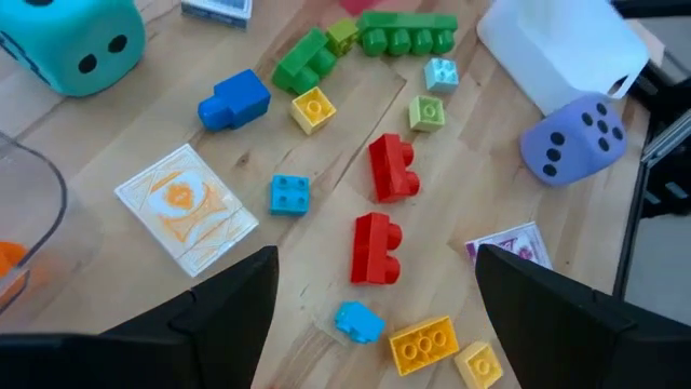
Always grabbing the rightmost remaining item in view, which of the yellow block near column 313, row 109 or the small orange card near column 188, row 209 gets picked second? the small orange card
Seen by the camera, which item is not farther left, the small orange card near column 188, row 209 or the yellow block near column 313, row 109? the yellow block
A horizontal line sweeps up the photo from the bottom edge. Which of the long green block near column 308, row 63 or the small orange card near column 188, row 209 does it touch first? the small orange card
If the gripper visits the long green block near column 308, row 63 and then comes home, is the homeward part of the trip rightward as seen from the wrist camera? yes
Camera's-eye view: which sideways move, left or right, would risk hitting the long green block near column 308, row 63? left
